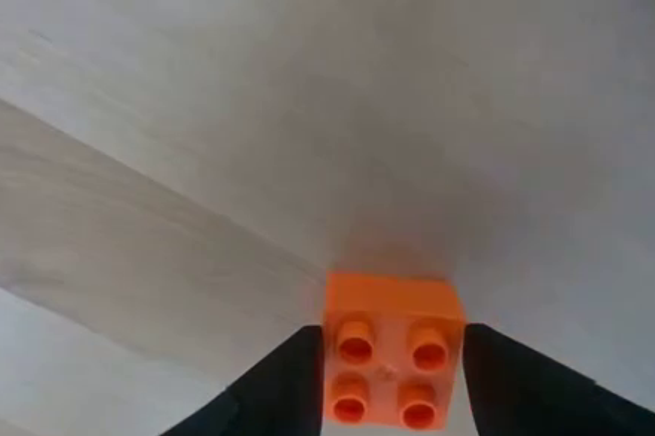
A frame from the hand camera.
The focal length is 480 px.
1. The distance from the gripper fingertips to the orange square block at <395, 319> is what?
The orange square block at <395, 319> is 0.3in away.
